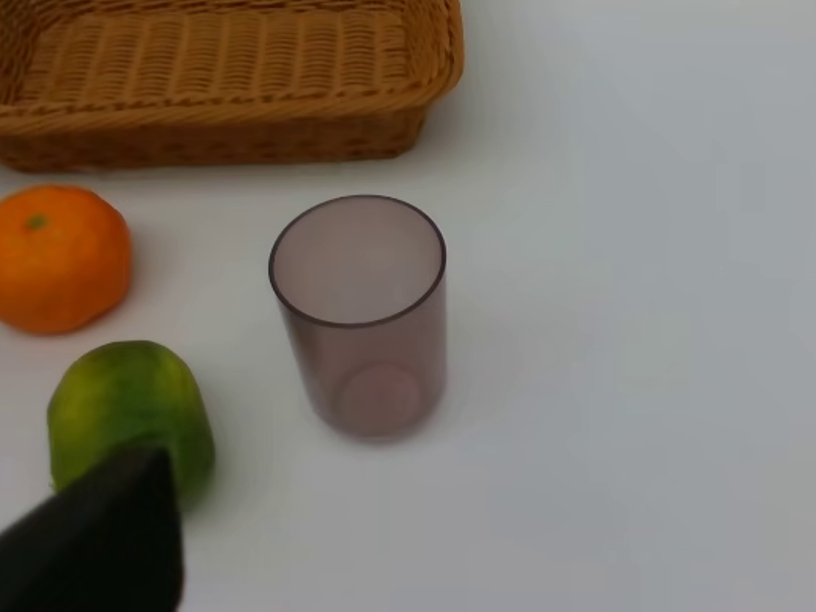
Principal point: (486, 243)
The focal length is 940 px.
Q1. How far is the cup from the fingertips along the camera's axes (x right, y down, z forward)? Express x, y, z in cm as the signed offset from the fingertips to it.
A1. [-6.1, -2.0, 28.8]

